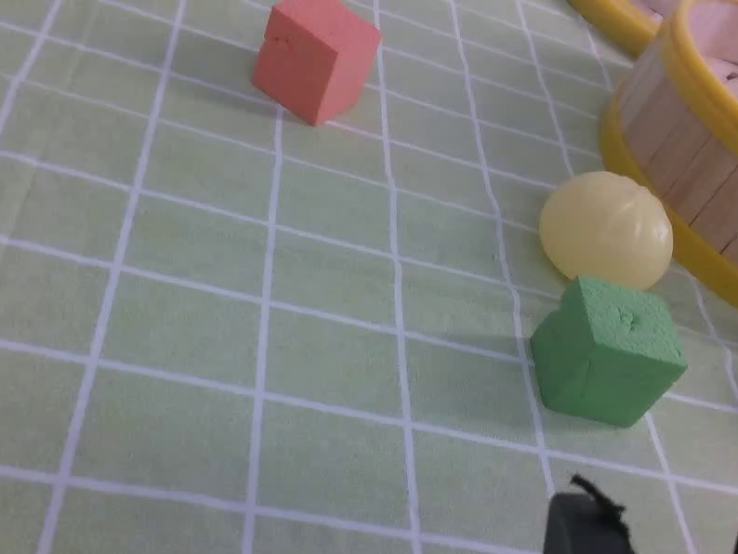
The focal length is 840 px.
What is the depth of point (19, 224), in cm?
25.1
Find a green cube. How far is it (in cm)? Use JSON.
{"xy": [609, 350], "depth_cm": 26.0}
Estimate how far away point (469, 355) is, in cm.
28.3
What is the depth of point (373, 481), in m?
0.233
